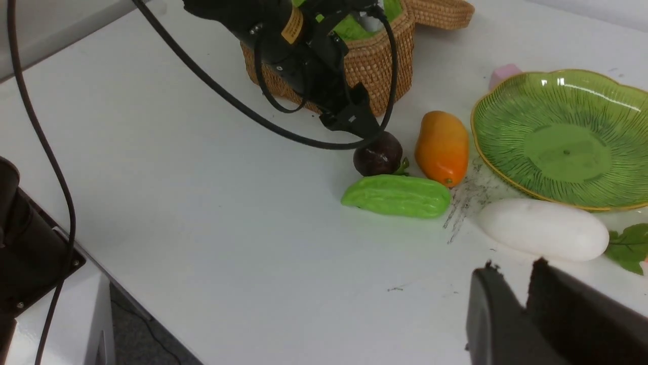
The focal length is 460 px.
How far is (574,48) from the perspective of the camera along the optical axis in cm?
74.8

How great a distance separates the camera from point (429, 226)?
0.551 metres

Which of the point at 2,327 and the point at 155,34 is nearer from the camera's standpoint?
the point at 2,327

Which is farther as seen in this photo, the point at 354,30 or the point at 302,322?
the point at 354,30

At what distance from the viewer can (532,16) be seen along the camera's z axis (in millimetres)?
817

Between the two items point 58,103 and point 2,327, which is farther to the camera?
point 58,103

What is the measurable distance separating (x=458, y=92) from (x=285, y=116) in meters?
0.267

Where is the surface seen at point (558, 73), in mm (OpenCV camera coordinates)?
(314, -164, 646)

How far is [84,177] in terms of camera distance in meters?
0.665

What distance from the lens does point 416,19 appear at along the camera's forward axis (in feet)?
2.322

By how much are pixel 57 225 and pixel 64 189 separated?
5.9 cm

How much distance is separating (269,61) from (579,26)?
2.032 feet

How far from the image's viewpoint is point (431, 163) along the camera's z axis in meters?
0.559

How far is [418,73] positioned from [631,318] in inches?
27.47

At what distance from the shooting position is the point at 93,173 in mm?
667

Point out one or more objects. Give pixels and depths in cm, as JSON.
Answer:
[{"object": "white oblong radish", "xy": [544, 230], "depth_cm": 48.3}]

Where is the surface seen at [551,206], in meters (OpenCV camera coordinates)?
(0.232, 0.016, 0.491)

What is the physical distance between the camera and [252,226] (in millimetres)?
575
